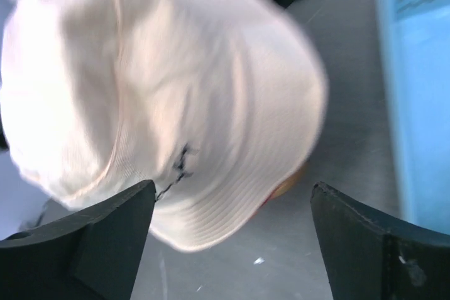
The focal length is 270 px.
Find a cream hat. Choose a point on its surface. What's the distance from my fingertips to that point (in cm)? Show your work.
Where the fingertips would meet: pixel (230, 187), depth: about 14.9 cm
Cream hat: pixel (164, 91), depth: about 15.2 cm
Forward = object depth - fingertip depth = 15.2 - 14.9 = 0.3 cm
Right of the fingertips: about -3.7 cm
Down from the fingertips: about -5.3 cm
Total distance = sqrt(forward^2 + right^2 + down^2) = sqrt(0.3^2 + (-3.7)^2 + (-5.3)^2) = 6.5 cm
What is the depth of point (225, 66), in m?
0.17
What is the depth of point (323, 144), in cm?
35.4
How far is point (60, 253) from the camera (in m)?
0.07
